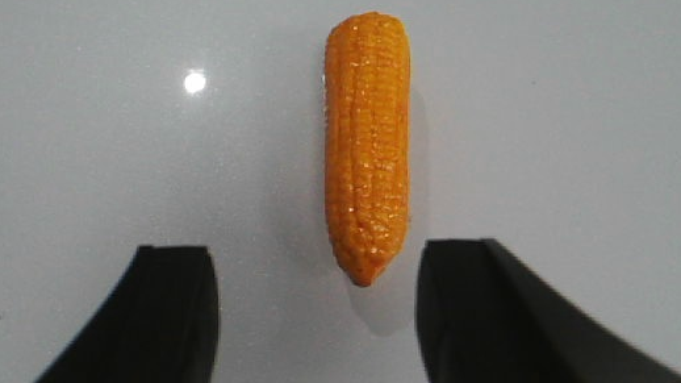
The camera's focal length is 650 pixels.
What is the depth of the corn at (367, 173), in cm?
31.7
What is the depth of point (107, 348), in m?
0.085
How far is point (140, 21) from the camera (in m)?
0.385
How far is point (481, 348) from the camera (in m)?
0.087
